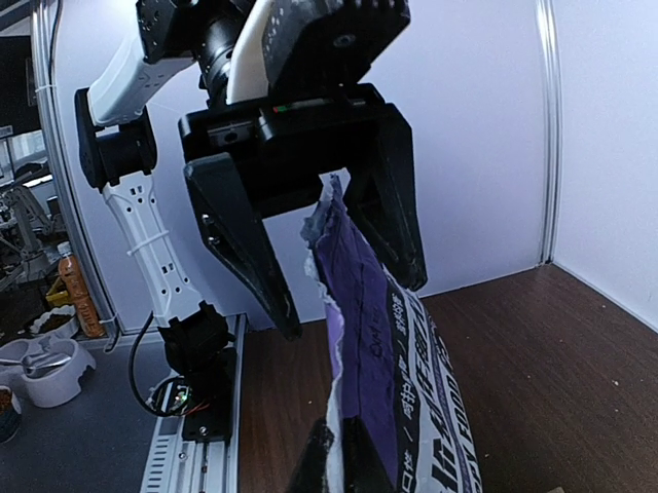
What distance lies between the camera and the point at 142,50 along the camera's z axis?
21.9cm

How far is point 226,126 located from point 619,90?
69.9 centimetres

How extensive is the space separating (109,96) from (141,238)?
0.174 meters

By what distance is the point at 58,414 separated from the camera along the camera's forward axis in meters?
0.414

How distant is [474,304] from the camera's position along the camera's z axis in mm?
618

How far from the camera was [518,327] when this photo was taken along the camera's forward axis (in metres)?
0.534

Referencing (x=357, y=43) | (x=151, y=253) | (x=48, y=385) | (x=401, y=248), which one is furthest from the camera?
(x=48, y=385)

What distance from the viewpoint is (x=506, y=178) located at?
2.232 ft

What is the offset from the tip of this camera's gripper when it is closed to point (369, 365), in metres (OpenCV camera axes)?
(0.012, -0.008, 0.038)

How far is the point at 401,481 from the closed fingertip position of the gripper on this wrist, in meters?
0.038

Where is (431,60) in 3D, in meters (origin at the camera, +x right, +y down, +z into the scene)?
(0.180, -0.342, 0.569)

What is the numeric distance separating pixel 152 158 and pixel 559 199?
32.09 inches

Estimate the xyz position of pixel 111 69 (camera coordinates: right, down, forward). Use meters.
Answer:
(-0.231, -0.182, 0.280)

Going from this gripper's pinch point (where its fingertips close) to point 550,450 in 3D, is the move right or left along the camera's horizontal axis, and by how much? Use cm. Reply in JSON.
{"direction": "right", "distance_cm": 25.3}

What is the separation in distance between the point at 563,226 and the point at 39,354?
1158 millimetres

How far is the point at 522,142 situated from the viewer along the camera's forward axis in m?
0.659

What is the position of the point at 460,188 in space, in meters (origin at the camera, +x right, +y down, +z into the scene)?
(0.255, -0.113, 0.671)

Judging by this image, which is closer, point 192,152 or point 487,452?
point 192,152

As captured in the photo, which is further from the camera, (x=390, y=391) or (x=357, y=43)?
(x=390, y=391)

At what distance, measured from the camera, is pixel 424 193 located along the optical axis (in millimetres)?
660

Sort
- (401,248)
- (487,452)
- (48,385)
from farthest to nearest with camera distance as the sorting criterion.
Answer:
(48,385), (487,452), (401,248)

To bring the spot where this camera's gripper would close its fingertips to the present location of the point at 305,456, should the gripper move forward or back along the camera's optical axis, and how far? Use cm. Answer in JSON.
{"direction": "back", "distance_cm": 2.2}

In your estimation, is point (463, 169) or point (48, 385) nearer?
point (48, 385)

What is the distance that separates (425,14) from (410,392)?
25.31 inches

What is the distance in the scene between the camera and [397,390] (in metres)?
0.136

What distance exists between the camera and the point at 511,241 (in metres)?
0.740

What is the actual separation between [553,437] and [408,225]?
379 mm
